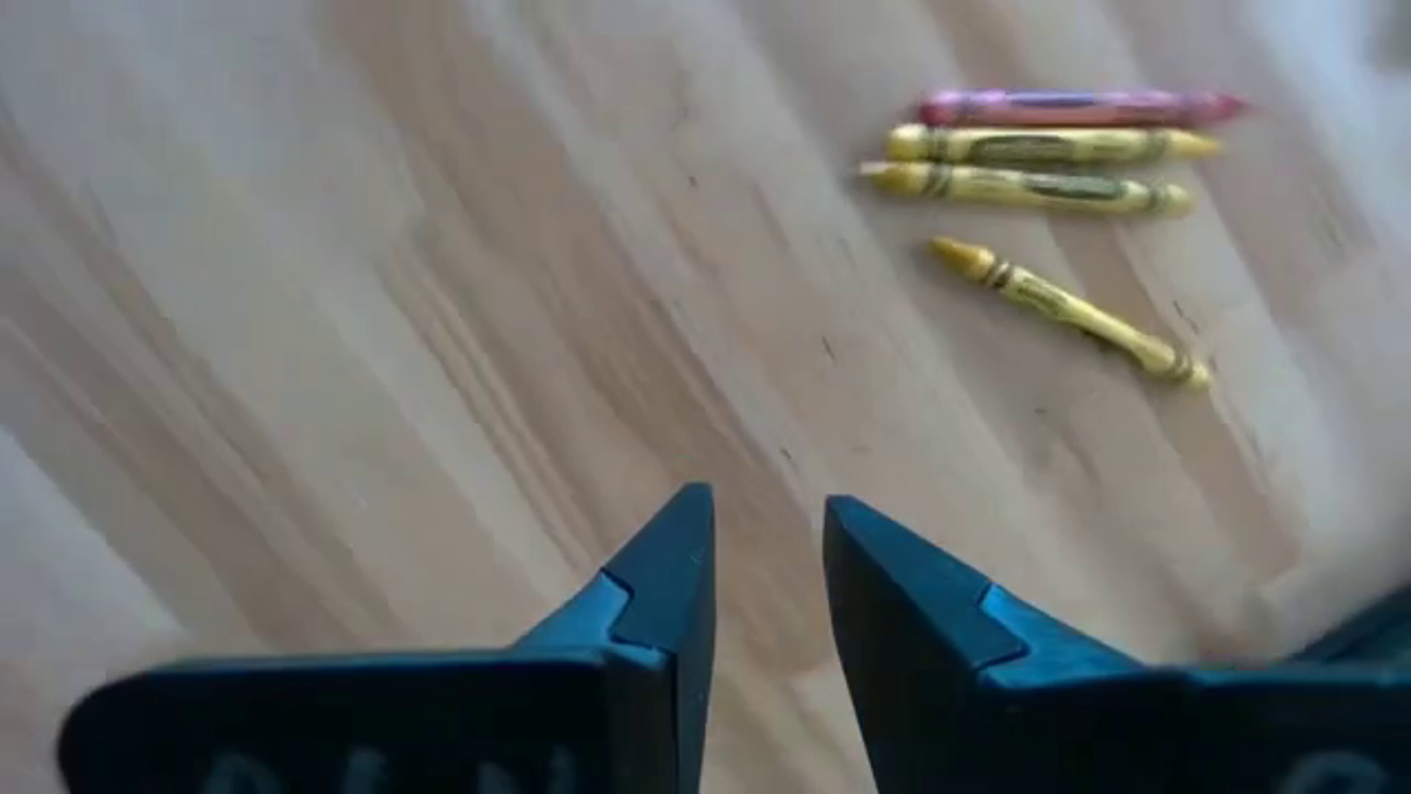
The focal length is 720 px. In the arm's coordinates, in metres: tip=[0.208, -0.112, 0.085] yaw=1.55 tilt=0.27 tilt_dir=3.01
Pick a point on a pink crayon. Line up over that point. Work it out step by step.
Pink crayon: pixel (1076, 104)
Going straight down, the gripper lands at: (744, 432)
Gap right in the image ≈ 0.091 m
Gap up in the image ≈ 0.092 m
Image right, in the arm's axes = (cos(yaw), sin(yaw)) = (cos(1.55), sin(1.55)) = (0.021, 1.000)
Image up, in the arm's axes = (-sin(yaw), cos(yaw)) = (-1.000, 0.021)
Move = gap right × image right + gap up × image up = 0.091 × (0.021, 1.000) + 0.092 × (-1.000, 0.021) = (-0.090, 0.093) m
New position = tip + move = (0.208, -0.112) + (-0.090, 0.093) = (0.118, -0.019) m
Distance to move = √((-0.090)² + 0.093²) = 0.129 m
Already lined up (within 0.02 m)? 0.129 ≥ 0.02, so no
